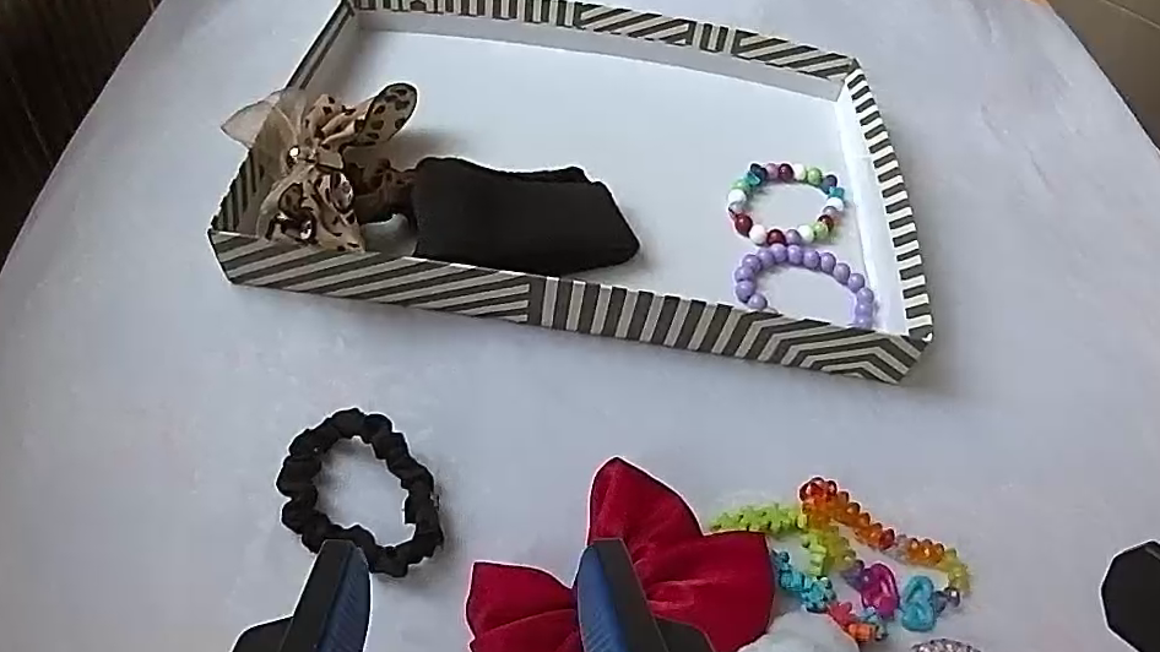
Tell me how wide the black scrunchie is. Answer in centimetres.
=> 5.2
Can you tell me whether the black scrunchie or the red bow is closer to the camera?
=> red bow
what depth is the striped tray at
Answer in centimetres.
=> 32.4
